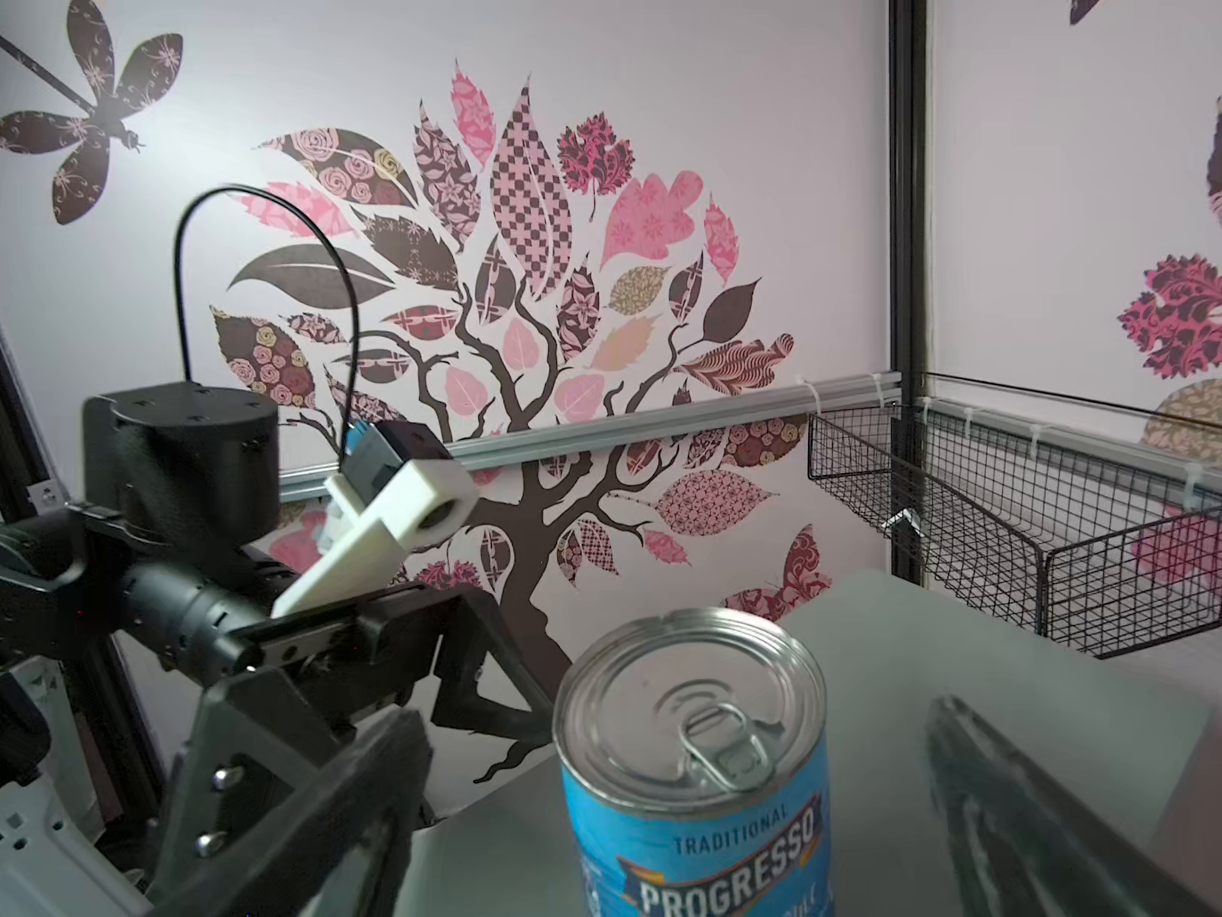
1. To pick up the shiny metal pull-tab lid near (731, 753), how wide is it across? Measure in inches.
Around 0.7 inches.
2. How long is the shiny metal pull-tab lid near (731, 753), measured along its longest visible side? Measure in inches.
Around 1.0 inches.
